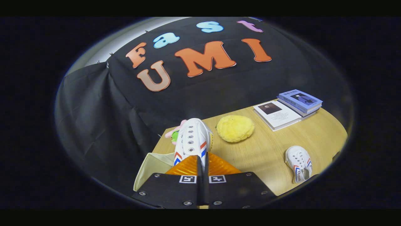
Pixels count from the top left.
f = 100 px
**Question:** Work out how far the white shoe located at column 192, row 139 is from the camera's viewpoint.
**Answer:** About 0.152 m from the camera.

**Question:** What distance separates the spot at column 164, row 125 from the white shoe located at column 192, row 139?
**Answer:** approx 0.763 m

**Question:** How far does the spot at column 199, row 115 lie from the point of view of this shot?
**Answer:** About 0.769 m from the camera.

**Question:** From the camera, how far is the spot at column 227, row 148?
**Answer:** 0.380 m.

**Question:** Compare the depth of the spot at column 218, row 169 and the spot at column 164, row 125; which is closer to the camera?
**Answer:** The spot at column 218, row 169 is nearer.

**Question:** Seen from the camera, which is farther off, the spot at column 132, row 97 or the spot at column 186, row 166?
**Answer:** Looks like the spot at column 132, row 97.

